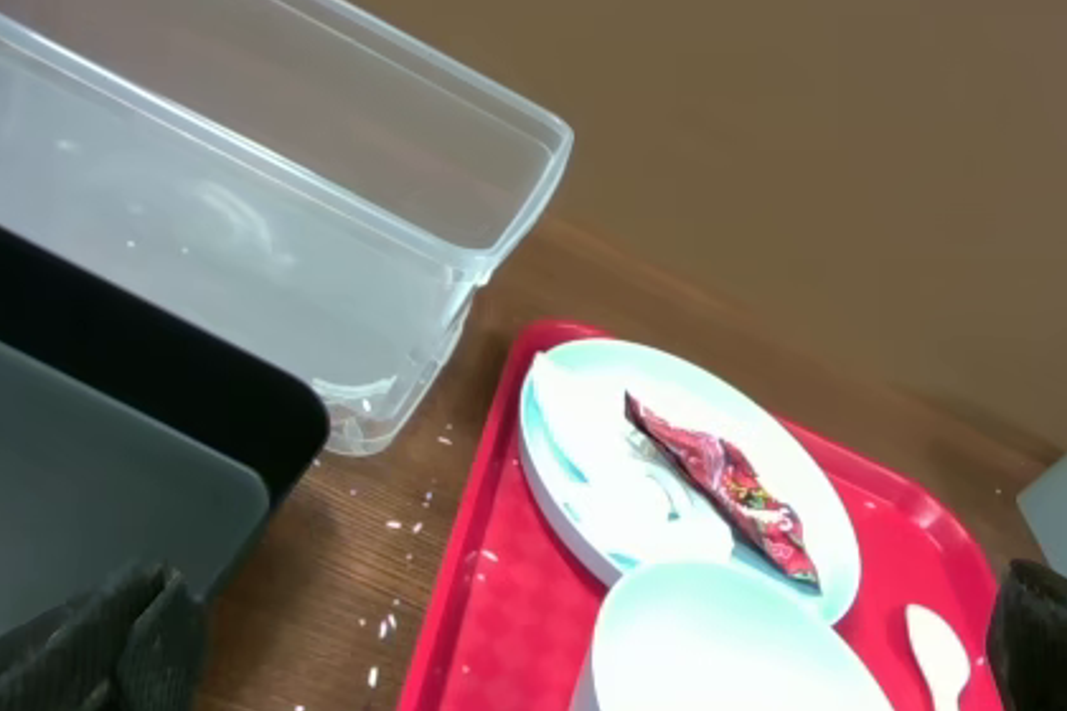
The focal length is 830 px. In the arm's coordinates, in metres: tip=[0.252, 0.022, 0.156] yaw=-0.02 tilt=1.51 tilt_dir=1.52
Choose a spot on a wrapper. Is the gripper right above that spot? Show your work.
Wrapper: at (727, 483)
Going straight down, the gripper lands: below the image
Gap right in the image ~ 0.146 m
Gap up in the image ~ 0.239 m
Image right, in the arm's axes = (cos(yaw), sin(yaw)) = (cos(-0.02), sin(-0.02)) = (1.000, -0.020)
Image up, in the arm's axes = (-sin(yaw), cos(yaw)) = (0.020, 1.000)
Move = gap right * image right + gap up * image up = 0.146 * (1.000, -0.020) + 0.239 * (0.020, 1.000) = (0.151, 0.236) m
Target = tip + move = (0.252, 0.022) + (0.151, 0.236) = (0.403, 0.258) m
Distance to move = sqrt(0.151**2 + 0.236**2) = 0.280 m
Lined up (within 0.02 m)? 0.280 >= 0.02, so no
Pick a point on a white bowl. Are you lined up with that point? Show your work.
White bowl: at (735, 666)
Going straight down, the gripper lands: below the image
Gap right in the image ~ 0.129 m
Gap up in the image ~ 0.128 m
Image right, in the arm's axes = (cos(yaw), sin(yaw)) = (cos(-0.02), sin(-0.02)) = (1.000, -0.020)
Image up, in the arm's axes = (-sin(yaw), cos(yaw)) = (0.020, 1.000)
Move = gap right * image right + gap up * image up = 0.129 * (1.000, -0.020) + 0.128 * (0.020, 1.000) = (0.132, 0.125) m
Target = tip + move = (0.252, 0.022) + (0.132, 0.125) = (0.384, 0.147) m
Distance to move = sqrt(0.132**2 + 0.125**2) = 0.182 m
Lined up (within 0.02 m)? 0.182 >= 0.02, so no
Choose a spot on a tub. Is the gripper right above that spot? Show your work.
Tub: at (163, 133)
Going straight down, the gripper lands: below the image
Gap right in the image ~ -0.126 m
Gap up in the image ~ 0.209 m
Image right, in the arm's axes = (cos(yaw), sin(yaw)) = (cos(-0.02), sin(-0.02)) = (1.000, -0.020)
Image up, in the arm's axes = (-sin(yaw), cos(yaw)) = (0.020, 1.000)
Move = gap right * image right + gap up * image up = -0.126 * (1.000, -0.020) + 0.209 * (0.020, 1.000) = (-0.122, 0.212) m
Target = tip + move = (0.252, 0.022) + (-0.122, 0.212) = (0.130, 0.234) m
Distance to move = sqrt((-0.122)**2 + 0.212**2) = 0.245 m
Lined up (within 0.02 m)? 0.245 >= 0.02, so no
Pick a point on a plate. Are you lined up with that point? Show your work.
Plate: at (595, 425)
Going straight down, the gripper lands: below the image
Gap right in the image ~ 0.083 m
Gap up in the image ~ 0.265 m
Image right, in the arm's axes = (cos(yaw), sin(yaw)) = (cos(-0.02), sin(-0.02)) = (1.000, -0.020)
Image up, in the arm's axes = (-sin(yaw), cos(yaw)) = (0.020, 1.000)
Move = gap right * image right + gap up * image up = 0.083 * (1.000, -0.020) + 0.265 * (0.020, 1.000) = (0.088, 0.263) m
Target = tip + move = (0.252, 0.022) + (0.088, 0.263) = (0.340, 0.285) m
Distance to move = sqrt(0.088**2 + 0.263**2) = 0.277 m
Lined up (within 0.02 m)? 0.277 >= 0.02, so no
